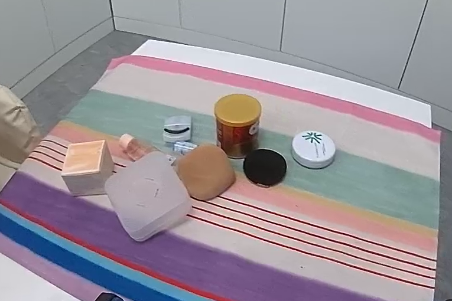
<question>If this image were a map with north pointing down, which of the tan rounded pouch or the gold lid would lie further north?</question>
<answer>the tan rounded pouch</answer>
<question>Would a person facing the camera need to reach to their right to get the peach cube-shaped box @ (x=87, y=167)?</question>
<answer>yes</answer>
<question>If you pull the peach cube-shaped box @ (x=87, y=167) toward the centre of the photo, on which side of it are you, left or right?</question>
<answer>right</answer>
